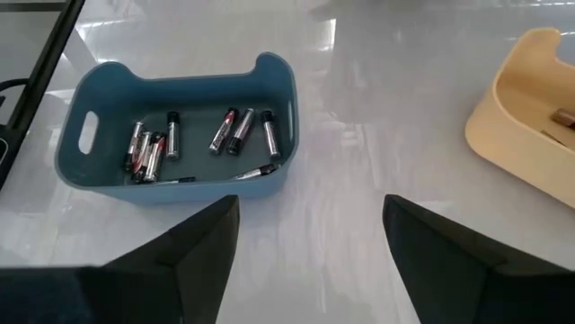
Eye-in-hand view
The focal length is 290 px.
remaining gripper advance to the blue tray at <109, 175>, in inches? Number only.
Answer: 4.4
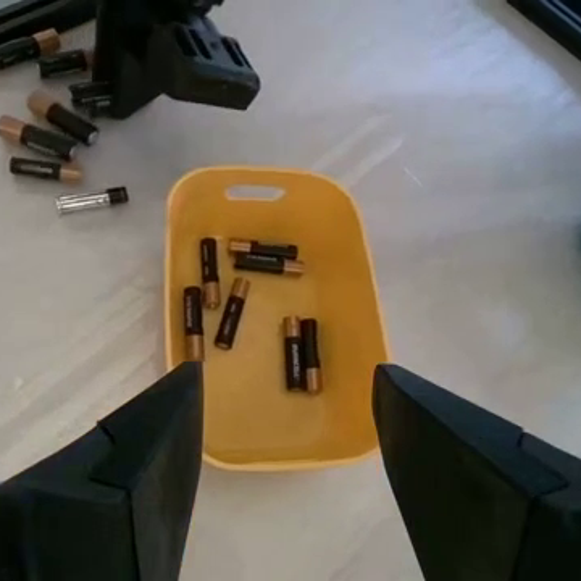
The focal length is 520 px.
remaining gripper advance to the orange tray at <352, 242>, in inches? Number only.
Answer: 7.1
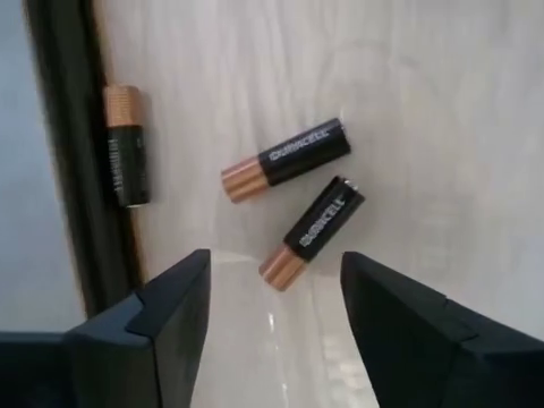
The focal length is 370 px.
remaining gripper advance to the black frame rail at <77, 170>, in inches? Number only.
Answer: 1.9
